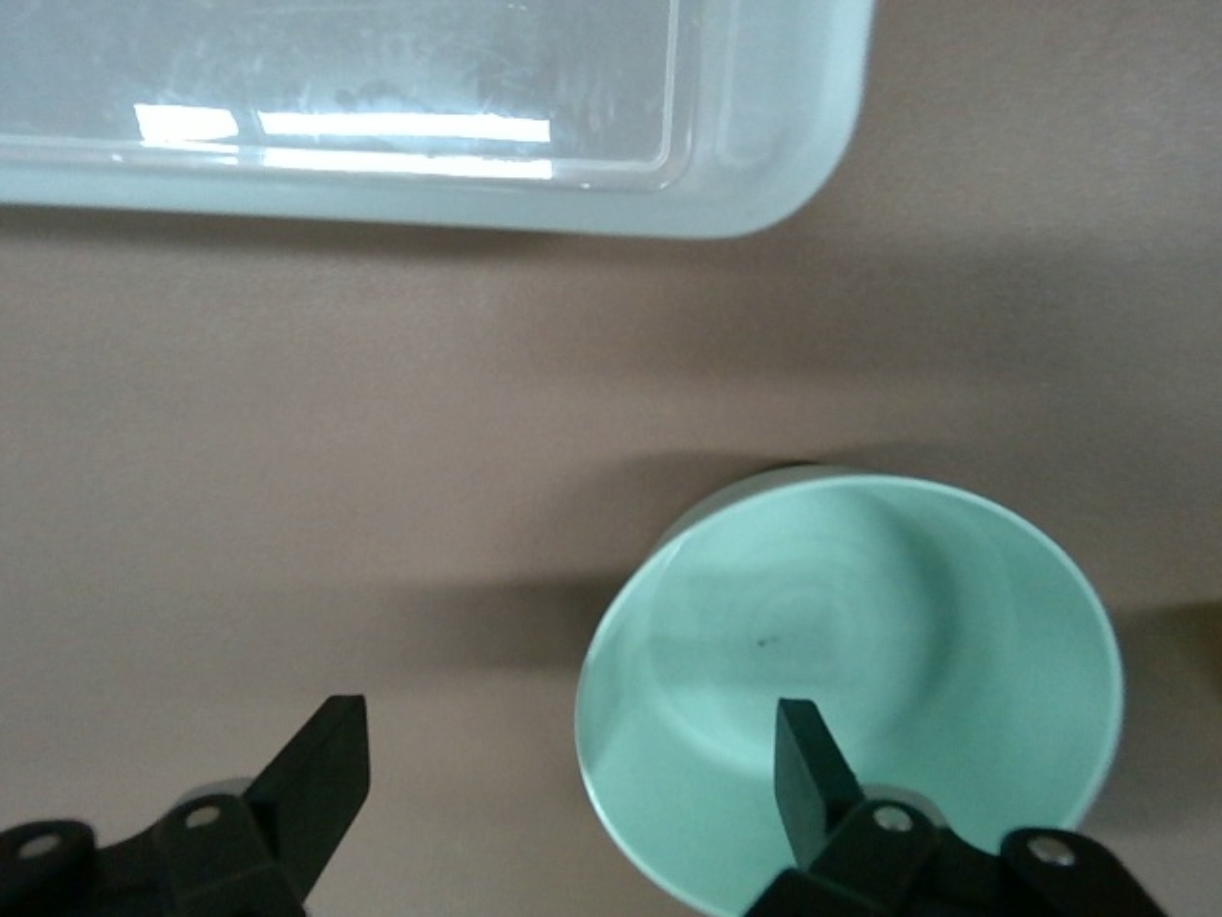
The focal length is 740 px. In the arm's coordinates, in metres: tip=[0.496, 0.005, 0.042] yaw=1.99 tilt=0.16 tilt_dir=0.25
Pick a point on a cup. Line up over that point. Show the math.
Cup: at (948, 639)
Going straight down, the gripper lands at: (572, 730)
Gap right in the image ≈ 0.100 m
Gap up in the image ≈ 0.004 m
Image right, in the arm's axes = (cos(yaw), sin(yaw)) = (cos(1.99), sin(1.99)) = (-0.407, 0.913)
Image up, in the arm's axes = (-sin(yaw), cos(yaw)) = (-0.913, -0.407)
Move = gap right × image right + gap up × image up = 0.100 × (-0.407, 0.913) + 0.004 × (-0.913, -0.407) = (-0.044, 0.090) m
Goal = tip + move = (0.496, 0.005) + (-0.044, 0.090) = (0.452, 0.095) m
Length of the move = √((-0.044)² + 0.090²) = 0.100 m
Already lined up (within 0.02 m)? 0.100 ≥ 0.02, so no
